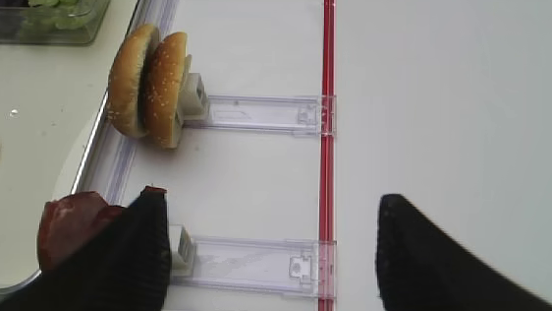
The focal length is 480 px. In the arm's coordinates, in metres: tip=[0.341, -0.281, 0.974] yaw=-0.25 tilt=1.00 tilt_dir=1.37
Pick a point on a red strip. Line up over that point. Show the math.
Red strip: pixel (326, 180)
Spot straight below the gripper: below the image
Error right in the image ≈ 0.027 m
Error up in the image ≈ 0.122 m
Image right, in the arm's axes = (cos(yaw), sin(yaw)) = (cos(-0.25), sin(-0.25)) = (0.969, -0.247)
Image up, in the arm's axes = (-sin(yaw), cos(yaw)) = (0.247, 0.969)
Move = error right × image right + error up × image up = 0.027 × (0.969, -0.247) + 0.122 × (0.247, 0.969) = (0.056, 0.112) m
New position = tip + move = (0.341, -0.281) + (0.056, 0.112) = (0.397, -0.169) m
Distance to move = √(0.056² + 0.112²) = 0.125 m
Lined up before the move (within 0.02 m)? 0.125 ≥ 0.02, so no
